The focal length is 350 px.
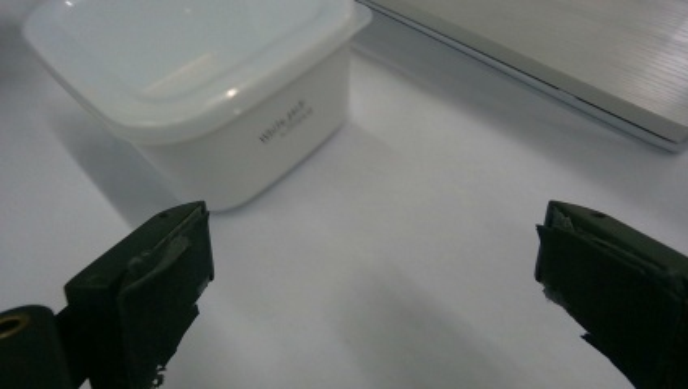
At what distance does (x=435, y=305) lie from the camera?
140 mm

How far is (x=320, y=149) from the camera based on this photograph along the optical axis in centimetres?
18.8

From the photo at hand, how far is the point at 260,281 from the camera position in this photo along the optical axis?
149 millimetres

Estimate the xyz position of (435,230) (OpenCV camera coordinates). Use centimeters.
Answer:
(4.2, 1.7, 15.9)

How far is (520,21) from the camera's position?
0.727 feet

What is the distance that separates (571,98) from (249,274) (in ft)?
0.64

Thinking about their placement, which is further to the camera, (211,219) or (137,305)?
(211,219)

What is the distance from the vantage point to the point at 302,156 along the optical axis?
0.590 feet

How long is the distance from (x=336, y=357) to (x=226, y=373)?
41 millimetres

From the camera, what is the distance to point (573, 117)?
0.635 feet

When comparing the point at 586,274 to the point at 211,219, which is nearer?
the point at 586,274

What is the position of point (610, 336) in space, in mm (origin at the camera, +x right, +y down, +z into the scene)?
(53, 28, 69)

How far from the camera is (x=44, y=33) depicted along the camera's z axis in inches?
5.65

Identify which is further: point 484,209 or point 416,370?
point 484,209

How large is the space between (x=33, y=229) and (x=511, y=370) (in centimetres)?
21.8

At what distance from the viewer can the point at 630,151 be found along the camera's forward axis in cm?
17.9

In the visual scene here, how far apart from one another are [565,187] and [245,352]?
6.34 inches

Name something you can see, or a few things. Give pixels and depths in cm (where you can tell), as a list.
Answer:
- metal rail [568, 73]: 19.2 cm
- container [202, 73]
